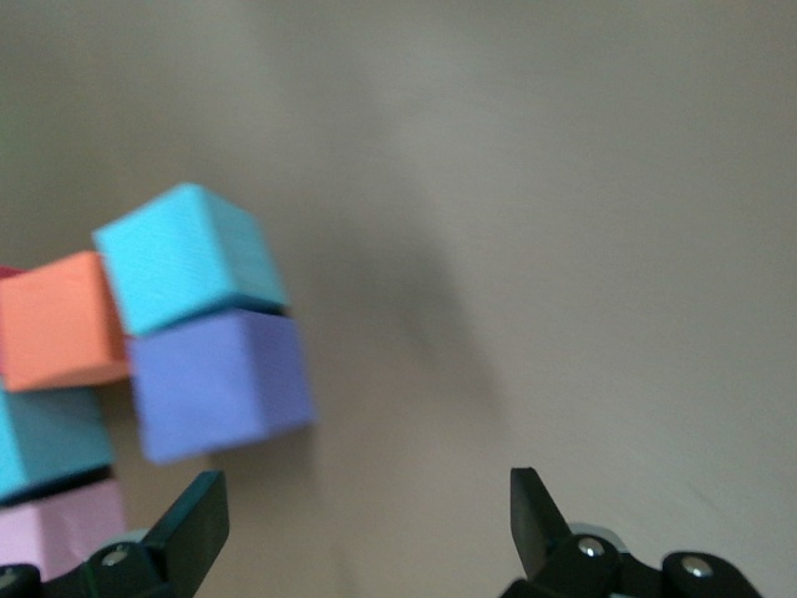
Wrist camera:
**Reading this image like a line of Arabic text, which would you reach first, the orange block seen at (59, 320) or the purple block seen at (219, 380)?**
The purple block

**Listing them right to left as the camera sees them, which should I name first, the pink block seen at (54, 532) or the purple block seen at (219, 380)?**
The purple block

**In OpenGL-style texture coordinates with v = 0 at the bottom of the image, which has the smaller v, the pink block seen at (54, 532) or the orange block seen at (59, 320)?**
The pink block

